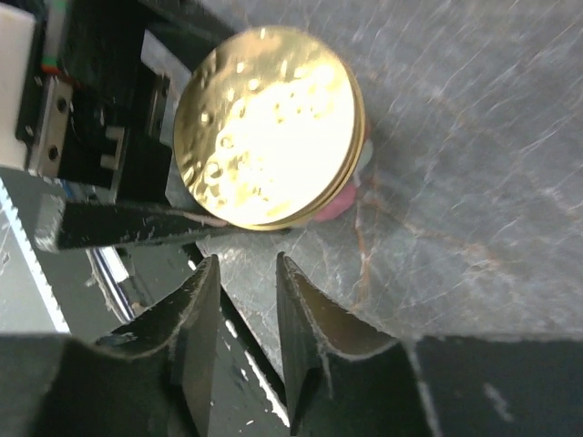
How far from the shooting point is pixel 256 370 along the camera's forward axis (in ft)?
0.735

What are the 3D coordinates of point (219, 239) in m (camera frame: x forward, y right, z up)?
(0.239, -0.045, -0.013)

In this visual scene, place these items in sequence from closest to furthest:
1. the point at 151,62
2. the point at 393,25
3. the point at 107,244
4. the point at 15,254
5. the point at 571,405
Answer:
1. the point at 571,405
2. the point at 107,244
3. the point at 393,25
4. the point at 151,62
5. the point at 15,254

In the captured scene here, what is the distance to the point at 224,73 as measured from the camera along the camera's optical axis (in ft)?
0.541

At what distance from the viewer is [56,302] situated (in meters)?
0.276

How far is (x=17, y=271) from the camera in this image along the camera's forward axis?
0.961 ft

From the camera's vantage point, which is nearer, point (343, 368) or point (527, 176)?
point (343, 368)

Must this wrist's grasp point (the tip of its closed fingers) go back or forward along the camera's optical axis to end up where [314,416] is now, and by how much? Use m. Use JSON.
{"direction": "back", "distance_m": 0.084}

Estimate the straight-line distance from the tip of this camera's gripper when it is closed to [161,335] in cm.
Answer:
7.5

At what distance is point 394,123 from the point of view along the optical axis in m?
0.210

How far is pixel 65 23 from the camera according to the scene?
142mm

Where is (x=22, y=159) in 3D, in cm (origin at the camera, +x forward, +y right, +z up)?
(14.5, -10.6, 2.3)

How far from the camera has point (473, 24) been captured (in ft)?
0.662

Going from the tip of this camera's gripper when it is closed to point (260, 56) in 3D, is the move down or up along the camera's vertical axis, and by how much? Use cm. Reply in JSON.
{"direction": "up", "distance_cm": 8.3}

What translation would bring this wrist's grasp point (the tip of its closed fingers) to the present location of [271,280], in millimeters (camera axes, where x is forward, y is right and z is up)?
(77, 5, -18)

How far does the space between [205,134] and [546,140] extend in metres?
0.152

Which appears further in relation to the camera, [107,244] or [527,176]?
[527,176]

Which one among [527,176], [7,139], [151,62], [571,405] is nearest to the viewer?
[571,405]

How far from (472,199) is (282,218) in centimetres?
9.9

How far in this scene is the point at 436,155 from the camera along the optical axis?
7.97 inches

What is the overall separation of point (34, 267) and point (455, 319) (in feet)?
0.962

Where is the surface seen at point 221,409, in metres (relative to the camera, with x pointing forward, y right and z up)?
(0.228, -0.041, -0.113)

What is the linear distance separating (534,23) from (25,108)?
225 mm

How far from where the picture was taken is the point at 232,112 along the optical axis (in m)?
0.162

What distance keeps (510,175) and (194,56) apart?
0.162m

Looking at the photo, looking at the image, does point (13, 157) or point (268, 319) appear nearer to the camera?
point (13, 157)

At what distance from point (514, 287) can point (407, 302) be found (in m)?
0.046
